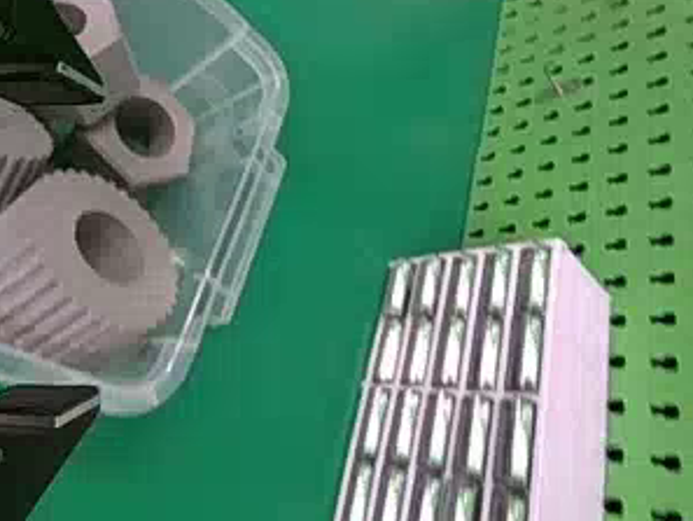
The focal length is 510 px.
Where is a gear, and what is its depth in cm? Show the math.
Location: (71, 258)
Endpoints: (4, 213), (134, 344)
Span in pixels = √((134 - 4)² + (344 - 213)²) = 185 px
Real span ≈ 9.7 cm
Depth = focal length × real span / span in pixels = 510 × 9.7 / 185 = 26.7 cm
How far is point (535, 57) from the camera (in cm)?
88.8
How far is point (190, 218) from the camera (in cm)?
38.1
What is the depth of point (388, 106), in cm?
72.3
